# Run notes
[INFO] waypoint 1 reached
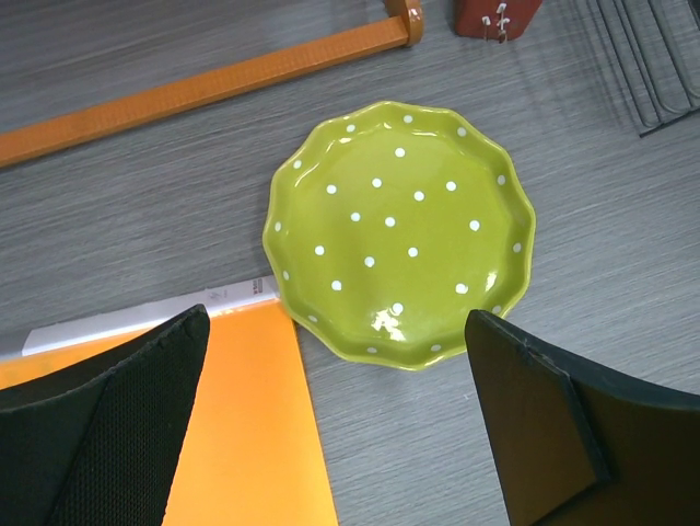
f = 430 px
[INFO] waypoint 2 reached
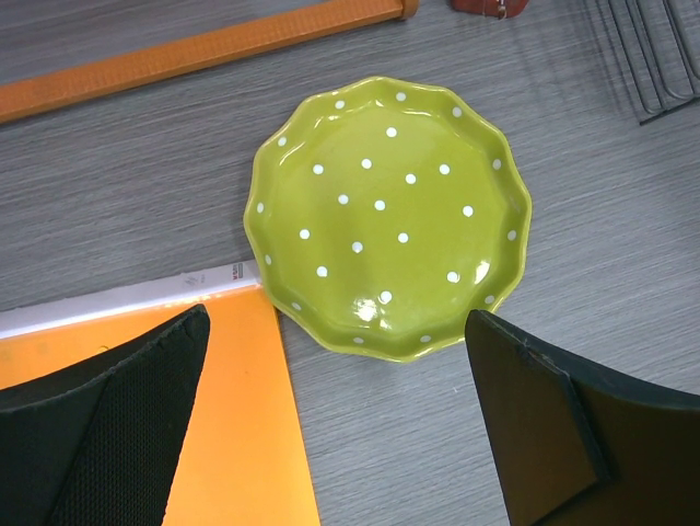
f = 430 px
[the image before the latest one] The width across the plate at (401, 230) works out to 19 cm.
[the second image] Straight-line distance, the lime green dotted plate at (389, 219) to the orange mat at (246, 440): 18 cm.
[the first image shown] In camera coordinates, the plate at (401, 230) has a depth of 32 cm.
